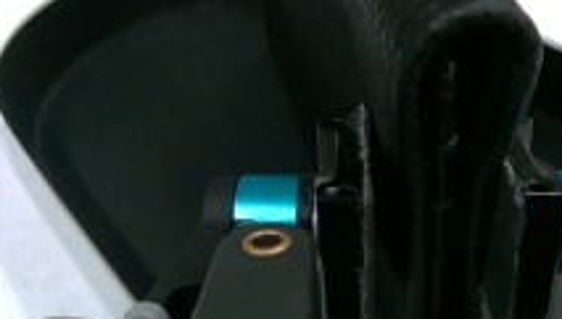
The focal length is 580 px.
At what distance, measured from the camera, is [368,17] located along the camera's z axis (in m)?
0.095

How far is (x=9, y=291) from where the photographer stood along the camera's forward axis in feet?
0.601

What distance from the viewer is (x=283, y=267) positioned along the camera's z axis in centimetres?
7.0

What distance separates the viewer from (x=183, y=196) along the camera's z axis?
0.661 ft

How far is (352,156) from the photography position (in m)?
0.094

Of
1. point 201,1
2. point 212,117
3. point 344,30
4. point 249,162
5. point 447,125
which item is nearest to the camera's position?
point 447,125

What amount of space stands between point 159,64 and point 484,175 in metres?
0.199

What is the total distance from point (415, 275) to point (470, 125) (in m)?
0.026

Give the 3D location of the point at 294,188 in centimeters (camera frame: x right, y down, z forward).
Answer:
(0.2, 0.5, 9.2)

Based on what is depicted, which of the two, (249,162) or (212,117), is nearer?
(249,162)

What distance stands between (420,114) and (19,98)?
0.186 meters

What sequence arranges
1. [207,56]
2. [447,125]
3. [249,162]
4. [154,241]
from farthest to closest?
1. [207,56]
2. [249,162]
3. [154,241]
4. [447,125]

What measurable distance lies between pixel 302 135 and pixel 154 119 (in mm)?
60

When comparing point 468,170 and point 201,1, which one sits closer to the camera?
point 468,170

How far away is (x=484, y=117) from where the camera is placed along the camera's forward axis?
0.262ft

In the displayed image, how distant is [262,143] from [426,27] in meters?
0.145

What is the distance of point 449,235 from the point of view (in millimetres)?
88

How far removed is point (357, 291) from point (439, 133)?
0.027 metres

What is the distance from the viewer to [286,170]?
20.5cm

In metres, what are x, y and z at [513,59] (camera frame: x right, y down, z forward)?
(0.031, -0.014, 0.074)

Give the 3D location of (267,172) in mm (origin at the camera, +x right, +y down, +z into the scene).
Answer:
(-4, 5, 205)

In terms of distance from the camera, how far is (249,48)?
263mm

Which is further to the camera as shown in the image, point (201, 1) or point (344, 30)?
point (201, 1)
